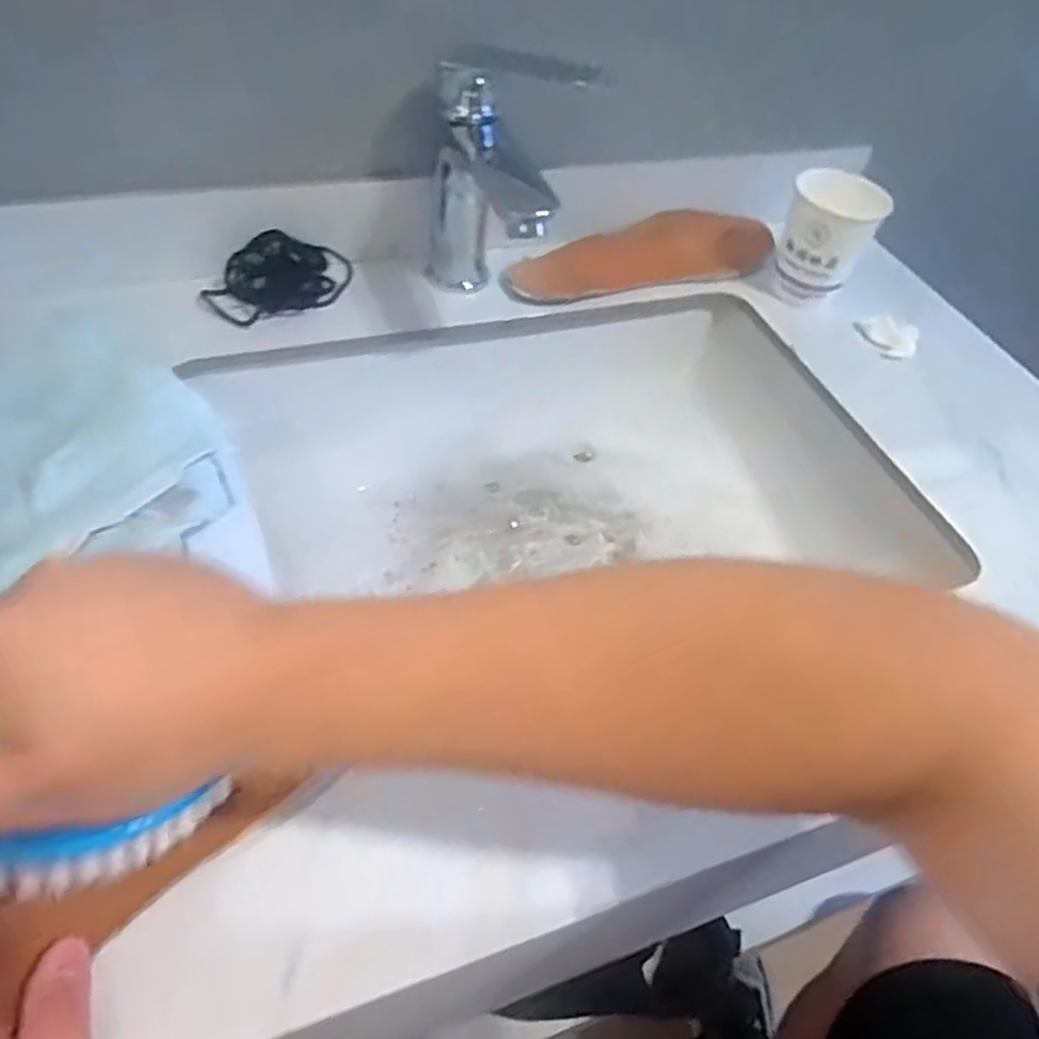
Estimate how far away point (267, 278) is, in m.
0.539
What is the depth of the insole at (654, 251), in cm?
63.8
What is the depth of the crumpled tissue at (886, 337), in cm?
61.5
